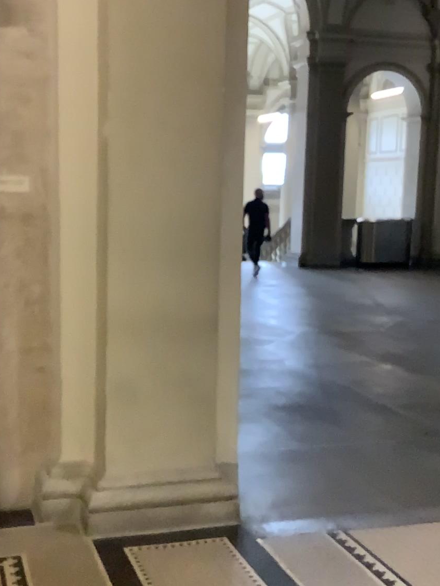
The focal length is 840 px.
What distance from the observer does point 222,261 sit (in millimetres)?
4118

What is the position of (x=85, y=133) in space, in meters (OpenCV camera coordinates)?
(-0.60, -0.72, 3.74)

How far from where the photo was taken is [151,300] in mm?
3819

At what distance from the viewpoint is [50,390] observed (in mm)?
4024

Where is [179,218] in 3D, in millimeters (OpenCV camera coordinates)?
(-186, -339, 3840)

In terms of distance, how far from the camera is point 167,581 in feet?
11.1

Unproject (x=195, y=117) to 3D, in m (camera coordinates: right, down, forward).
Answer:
(-0.12, -0.81, 3.87)

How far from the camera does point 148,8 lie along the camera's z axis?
11.9 ft

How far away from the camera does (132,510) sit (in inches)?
152

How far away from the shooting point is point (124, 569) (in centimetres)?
347

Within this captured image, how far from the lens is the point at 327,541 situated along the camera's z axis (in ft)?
12.5

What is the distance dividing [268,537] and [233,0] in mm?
2480

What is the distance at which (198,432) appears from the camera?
161 inches

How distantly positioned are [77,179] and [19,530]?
1.63 metres
